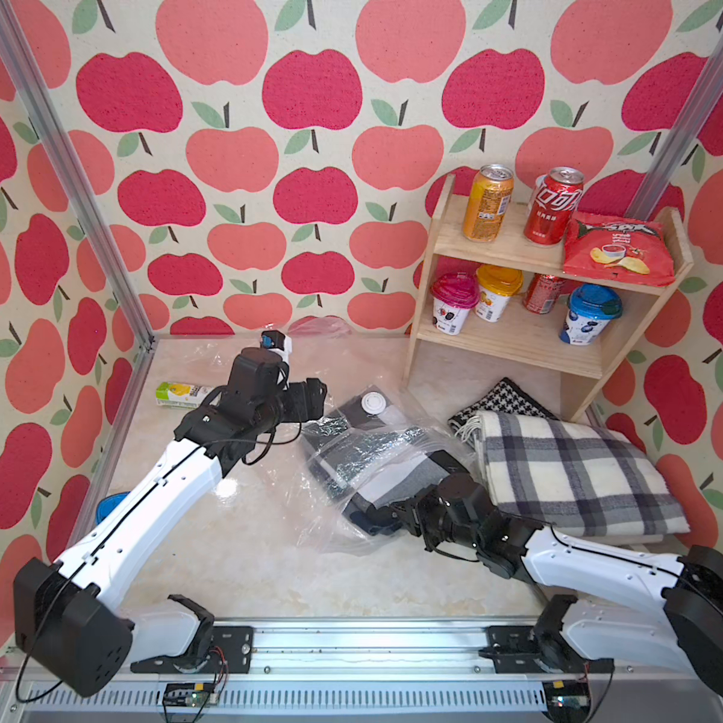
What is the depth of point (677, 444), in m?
0.868
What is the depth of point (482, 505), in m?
0.652
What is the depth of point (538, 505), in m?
0.832
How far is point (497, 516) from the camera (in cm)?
67.3
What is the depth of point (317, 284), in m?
1.143
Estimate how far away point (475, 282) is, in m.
0.916
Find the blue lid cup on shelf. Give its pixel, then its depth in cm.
(591, 306), 83.8 cm
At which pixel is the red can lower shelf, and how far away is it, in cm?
(541, 293), 93.0 cm
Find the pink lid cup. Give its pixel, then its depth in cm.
(453, 293), 86.8 cm
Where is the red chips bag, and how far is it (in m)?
(647, 258), 0.699 m
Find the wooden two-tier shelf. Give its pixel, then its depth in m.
(567, 306), 0.861 m
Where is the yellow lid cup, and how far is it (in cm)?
(496, 284), 89.5 cm
